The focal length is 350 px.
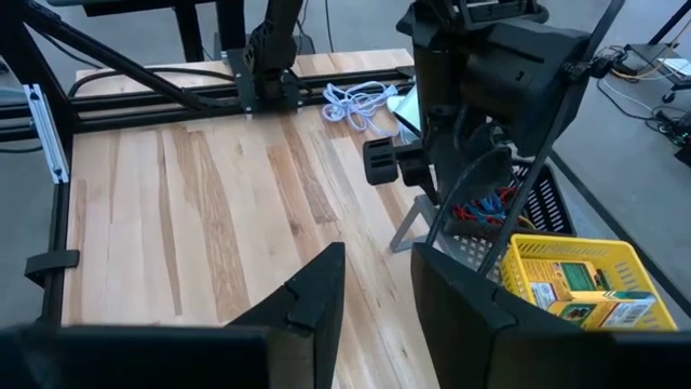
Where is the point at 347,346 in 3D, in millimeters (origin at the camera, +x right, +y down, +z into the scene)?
(1, 210, 488)

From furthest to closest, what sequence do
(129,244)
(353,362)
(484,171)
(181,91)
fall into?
1. (181,91)
2. (129,244)
3. (353,362)
4. (484,171)

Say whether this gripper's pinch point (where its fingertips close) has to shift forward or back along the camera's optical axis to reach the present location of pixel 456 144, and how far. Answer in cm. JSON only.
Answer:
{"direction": "forward", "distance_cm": 18.8}

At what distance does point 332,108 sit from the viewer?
72.7 cm

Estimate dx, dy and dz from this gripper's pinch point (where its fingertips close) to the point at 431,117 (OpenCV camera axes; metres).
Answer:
(0.063, -0.087, 0.193)

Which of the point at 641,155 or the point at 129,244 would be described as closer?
the point at 129,244

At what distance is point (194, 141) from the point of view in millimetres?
656

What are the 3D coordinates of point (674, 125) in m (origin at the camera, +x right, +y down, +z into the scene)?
(2.437, -0.521, 2.576)

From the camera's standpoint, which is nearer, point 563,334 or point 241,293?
point 563,334

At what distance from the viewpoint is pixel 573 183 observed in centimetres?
209.0

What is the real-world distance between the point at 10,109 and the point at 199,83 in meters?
0.317

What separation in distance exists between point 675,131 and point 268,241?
3293mm

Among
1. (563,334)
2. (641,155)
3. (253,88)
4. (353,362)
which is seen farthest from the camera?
(641,155)

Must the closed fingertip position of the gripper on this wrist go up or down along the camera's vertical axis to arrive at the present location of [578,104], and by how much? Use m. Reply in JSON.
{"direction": "up", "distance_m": 0.084}

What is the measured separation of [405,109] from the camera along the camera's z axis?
25.79 inches

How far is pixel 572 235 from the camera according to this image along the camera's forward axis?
39.8 cm

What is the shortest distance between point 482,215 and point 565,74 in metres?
0.236

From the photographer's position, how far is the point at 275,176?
0.638m

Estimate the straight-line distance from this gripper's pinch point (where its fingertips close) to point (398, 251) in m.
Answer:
0.491

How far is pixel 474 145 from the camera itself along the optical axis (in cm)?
29.3

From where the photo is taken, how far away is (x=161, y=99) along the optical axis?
2.230ft

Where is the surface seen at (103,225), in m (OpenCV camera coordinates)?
(-0.373, 0.045, 0.532)

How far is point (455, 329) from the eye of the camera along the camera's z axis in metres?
0.073

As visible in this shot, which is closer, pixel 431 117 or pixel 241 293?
pixel 431 117

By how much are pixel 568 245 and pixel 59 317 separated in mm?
635

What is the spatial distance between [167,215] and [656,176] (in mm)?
2842

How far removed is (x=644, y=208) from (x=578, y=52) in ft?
7.995
